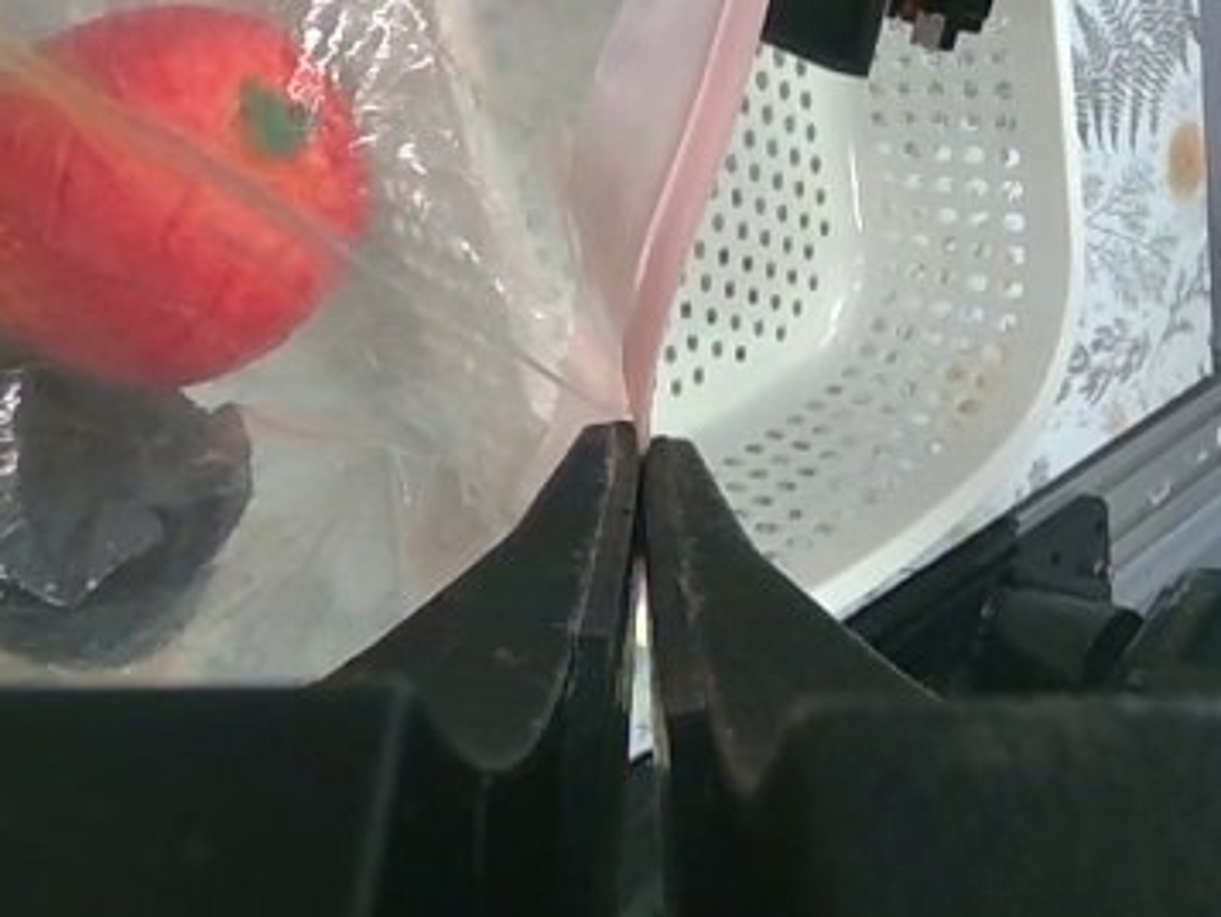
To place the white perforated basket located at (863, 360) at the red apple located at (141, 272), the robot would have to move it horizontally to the left in the image.
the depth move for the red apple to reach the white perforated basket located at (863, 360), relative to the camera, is farther
